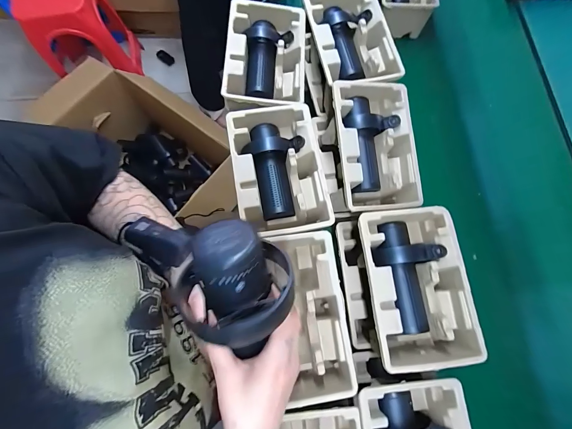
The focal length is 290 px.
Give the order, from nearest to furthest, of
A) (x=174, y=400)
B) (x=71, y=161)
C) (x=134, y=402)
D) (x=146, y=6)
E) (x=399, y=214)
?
(x=134, y=402) → (x=174, y=400) → (x=71, y=161) → (x=399, y=214) → (x=146, y=6)

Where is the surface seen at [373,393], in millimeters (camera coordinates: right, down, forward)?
(116, 235, 376)

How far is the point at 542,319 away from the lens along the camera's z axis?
871 mm

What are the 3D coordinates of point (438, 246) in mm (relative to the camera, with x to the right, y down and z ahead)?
(236, 49, 440)

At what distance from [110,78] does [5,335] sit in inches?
55.20

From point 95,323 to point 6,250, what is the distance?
2.80 inches

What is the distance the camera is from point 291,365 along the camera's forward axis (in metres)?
0.257

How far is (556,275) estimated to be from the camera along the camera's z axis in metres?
0.824

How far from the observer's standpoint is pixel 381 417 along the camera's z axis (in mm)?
371

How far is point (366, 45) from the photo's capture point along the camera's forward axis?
56.4 centimetres

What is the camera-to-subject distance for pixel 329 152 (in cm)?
59.4

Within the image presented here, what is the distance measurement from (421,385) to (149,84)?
4.926 feet

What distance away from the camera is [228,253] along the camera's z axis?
0.209 meters

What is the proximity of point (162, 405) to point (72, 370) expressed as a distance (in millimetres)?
85

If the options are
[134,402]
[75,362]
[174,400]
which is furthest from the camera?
[174,400]

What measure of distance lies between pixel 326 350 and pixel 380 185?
11.71 inches

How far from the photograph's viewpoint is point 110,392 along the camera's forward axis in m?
0.201

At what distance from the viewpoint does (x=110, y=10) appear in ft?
5.020

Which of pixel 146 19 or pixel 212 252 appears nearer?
pixel 212 252

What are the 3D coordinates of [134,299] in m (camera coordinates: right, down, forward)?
(-0.124, 0.070, 0.243)

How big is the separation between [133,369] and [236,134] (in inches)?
14.47

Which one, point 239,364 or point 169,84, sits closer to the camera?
point 239,364

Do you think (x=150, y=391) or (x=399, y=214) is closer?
(x=150, y=391)
